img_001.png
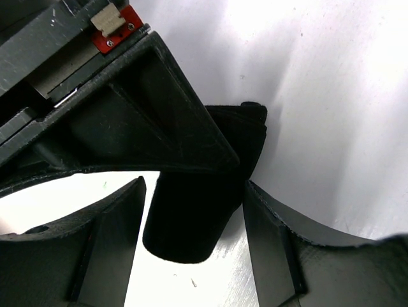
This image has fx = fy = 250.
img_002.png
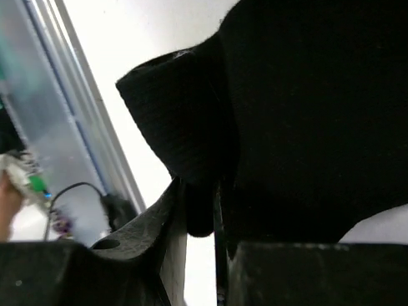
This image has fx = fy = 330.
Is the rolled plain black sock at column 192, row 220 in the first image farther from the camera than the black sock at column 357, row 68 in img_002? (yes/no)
yes
